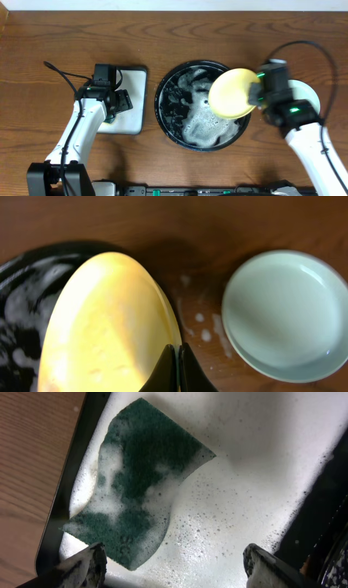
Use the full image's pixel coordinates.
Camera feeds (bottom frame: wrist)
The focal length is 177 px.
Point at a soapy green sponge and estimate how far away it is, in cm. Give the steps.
Position in the image: (136, 485)
Edge pixels: (97, 462), (171, 508)
Apparent size = sqrt((171 - 97)^2 + (508 - 462)^2) = 87 px
True size: about 6.8 cm
Distance from the camera = focal length * true size / apparent size = 177 * 6.8 / 87 = 13.8 cm
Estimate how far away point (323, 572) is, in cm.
16.2
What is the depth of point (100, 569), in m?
0.09
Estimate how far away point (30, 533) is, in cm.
18.1
